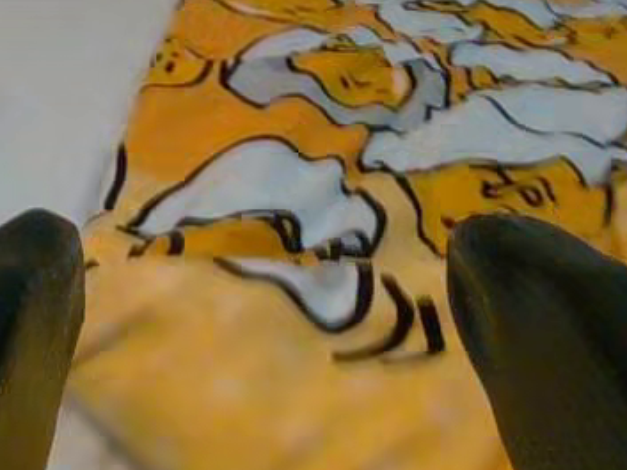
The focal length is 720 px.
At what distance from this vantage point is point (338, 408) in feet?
0.755

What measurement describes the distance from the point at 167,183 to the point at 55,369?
30.2cm

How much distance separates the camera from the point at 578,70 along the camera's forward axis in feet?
2.012

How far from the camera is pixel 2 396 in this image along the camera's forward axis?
0.063 m

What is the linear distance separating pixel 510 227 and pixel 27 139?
384 millimetres

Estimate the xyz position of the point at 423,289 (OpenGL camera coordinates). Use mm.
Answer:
(39, -20, -273)

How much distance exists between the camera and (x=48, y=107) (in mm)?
456

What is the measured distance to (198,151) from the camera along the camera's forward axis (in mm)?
409

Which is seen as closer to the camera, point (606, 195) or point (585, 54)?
point (606, 195)

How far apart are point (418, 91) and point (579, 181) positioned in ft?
0.456

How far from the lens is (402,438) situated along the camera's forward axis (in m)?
0.226

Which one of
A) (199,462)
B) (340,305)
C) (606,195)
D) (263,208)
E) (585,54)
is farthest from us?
(585,54)

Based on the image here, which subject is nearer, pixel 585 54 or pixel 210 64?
pixel 210 64

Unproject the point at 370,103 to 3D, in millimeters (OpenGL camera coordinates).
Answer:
(38, 90, -494)

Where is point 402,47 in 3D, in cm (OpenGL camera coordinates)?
(7.4, 15.9, -60.5)

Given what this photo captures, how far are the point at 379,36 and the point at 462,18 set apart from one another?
0.406ft

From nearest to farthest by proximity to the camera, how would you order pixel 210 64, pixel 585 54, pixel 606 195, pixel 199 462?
pixel 199 462 < pixel 606 195 < pixel 210 64 < pixel 585 54

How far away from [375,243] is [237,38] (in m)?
0.302

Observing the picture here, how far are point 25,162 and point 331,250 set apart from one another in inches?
7.60

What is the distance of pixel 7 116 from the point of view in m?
0.440

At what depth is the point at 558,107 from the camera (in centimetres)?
53.6

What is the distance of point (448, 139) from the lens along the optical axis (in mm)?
466

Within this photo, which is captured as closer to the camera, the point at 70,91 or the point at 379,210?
the point at 379,210
